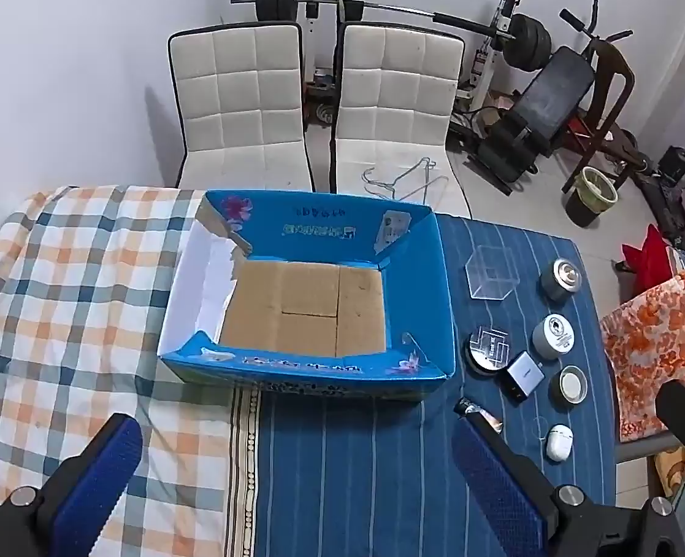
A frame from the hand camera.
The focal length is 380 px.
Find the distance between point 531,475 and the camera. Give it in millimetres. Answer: Somewhere near 78 millimetres.
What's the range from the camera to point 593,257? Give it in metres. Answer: The depth is 1.710 metres.
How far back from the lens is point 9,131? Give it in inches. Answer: Somewhere near 18.9 inches.
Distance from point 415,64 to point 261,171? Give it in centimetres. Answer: Straight line: 60.4 centimetres.
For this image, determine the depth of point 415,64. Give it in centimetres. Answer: Point 415,64 sits about 104.0 centimetres away.
